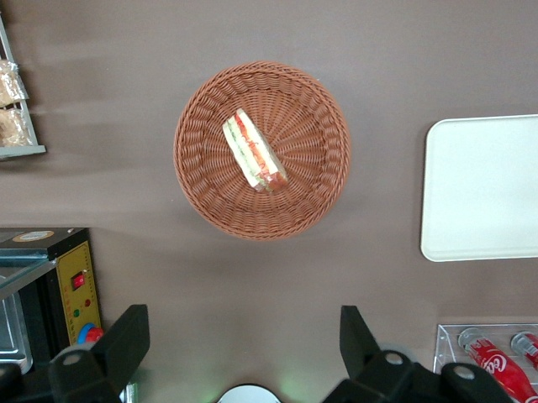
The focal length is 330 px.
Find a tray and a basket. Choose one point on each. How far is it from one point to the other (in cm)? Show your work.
Tray: at (483, 189), depth ≈ 59.6 cm
Basket: at (198, 180), depth ≈ 57.8 cm
Difference across the image ≈ 52.0 cm
Depth difference = 59.6 - 57.8 = 1.8 cm
Straight-line distance = √(difference across the image² + depth difference²) = √(52.0² + 1.8²) = 52.0 cm
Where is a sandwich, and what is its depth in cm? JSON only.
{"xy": [255, 154], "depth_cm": 48.9}
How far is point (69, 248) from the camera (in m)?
0.571
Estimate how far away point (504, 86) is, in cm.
55.8
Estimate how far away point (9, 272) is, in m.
0.484
